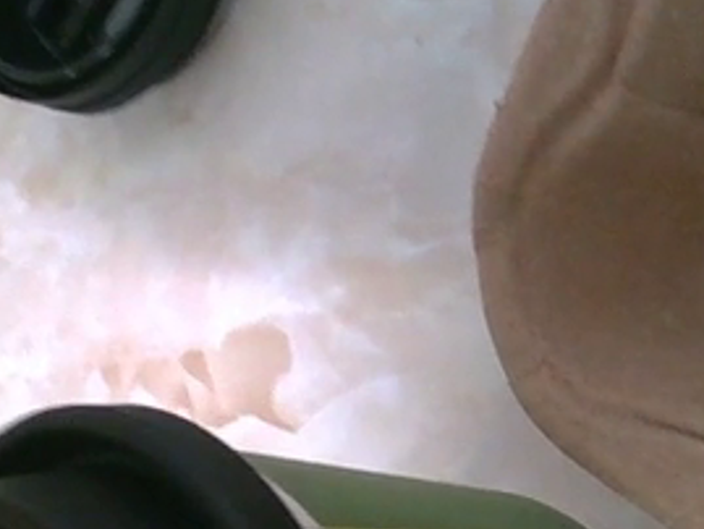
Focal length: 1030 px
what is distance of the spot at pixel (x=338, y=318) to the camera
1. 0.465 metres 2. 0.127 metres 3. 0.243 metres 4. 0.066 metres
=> 3
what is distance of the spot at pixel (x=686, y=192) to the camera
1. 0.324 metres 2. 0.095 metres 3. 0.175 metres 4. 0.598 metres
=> 3
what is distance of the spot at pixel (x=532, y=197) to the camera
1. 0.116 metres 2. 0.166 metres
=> 2
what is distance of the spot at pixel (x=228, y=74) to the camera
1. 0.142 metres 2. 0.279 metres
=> 2
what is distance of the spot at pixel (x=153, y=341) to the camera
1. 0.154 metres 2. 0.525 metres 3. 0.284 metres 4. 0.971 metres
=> 3
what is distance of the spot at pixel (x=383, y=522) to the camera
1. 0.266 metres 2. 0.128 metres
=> 2
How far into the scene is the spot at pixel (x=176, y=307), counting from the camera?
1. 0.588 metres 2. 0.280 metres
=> 2
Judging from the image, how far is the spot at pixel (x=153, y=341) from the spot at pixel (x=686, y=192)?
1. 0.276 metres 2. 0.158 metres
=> 2
